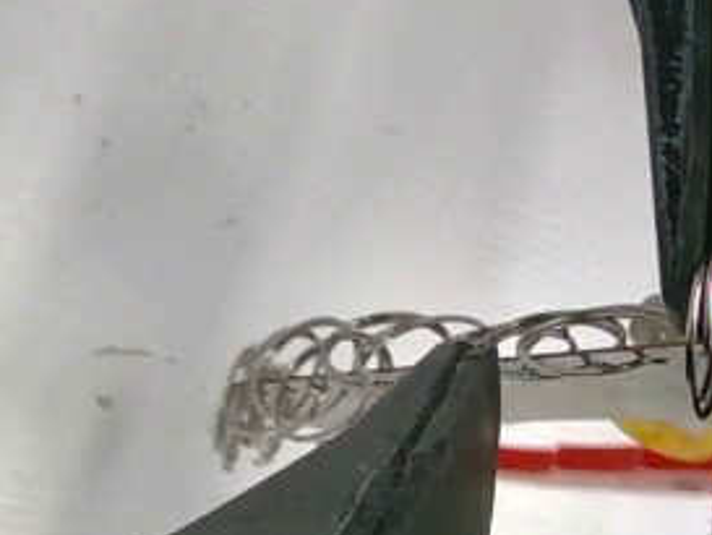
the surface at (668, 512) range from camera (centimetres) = 43
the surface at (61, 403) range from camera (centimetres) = 37
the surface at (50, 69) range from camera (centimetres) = 40
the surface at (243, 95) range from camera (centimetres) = 42
